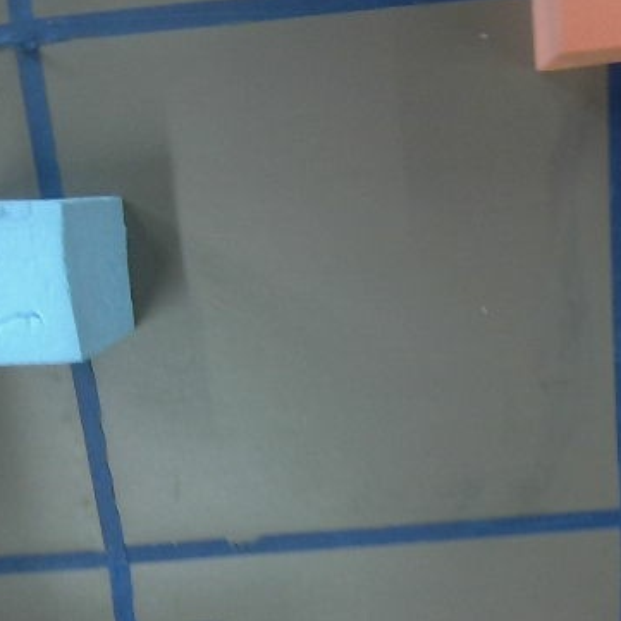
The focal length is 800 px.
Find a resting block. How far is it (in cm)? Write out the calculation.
Position in the image: (21, 281)
Endpoints: (14, 202), (25, 363)
Apparent size = √((25 - 14)² + (363 - 202)²) = 161 px
Actual size ≈ 5.9 cm
Distance = focal length · actual size / apparent size = 800 · 5.9 / 161 = 29.3 cm
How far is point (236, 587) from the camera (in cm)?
38.5
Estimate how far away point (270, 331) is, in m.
0.356
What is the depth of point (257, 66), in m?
0.331
